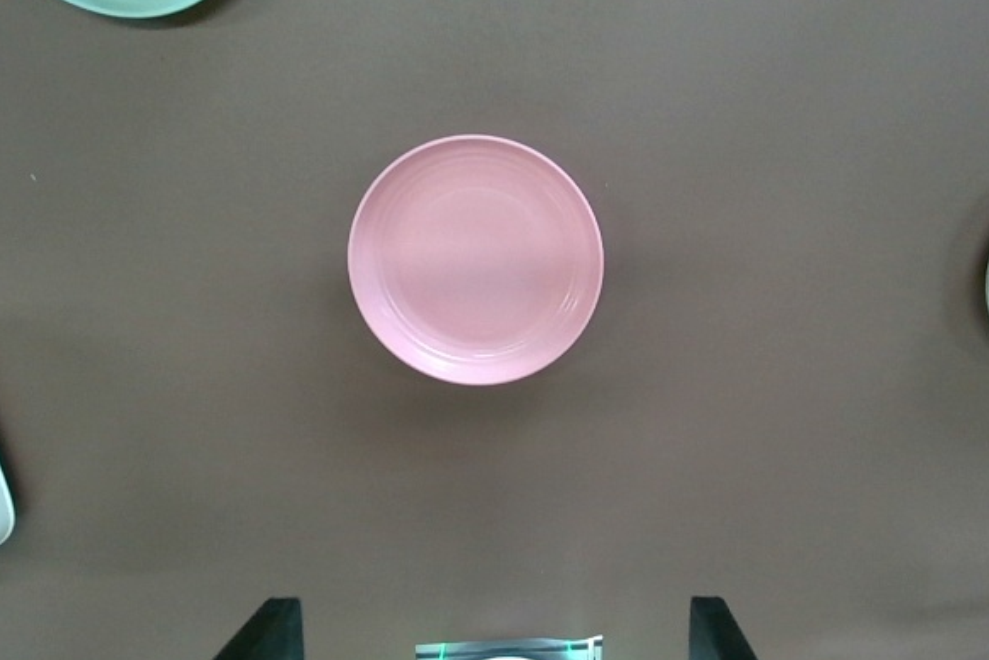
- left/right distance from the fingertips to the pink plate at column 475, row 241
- Relative to the jaws, the side-to-side position of the pink plate at column 475, row 241 is 0.041 m left.
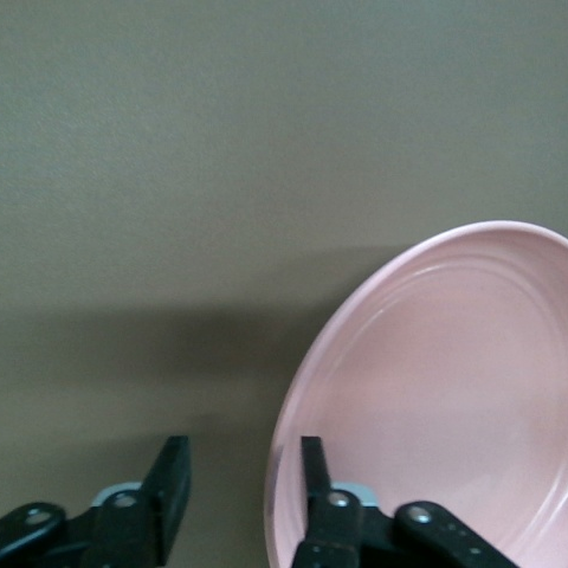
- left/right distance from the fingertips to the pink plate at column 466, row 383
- Relative to the jaws, the side-to-side position of the pink plate at column 466, row 383 is 0.095 m right.
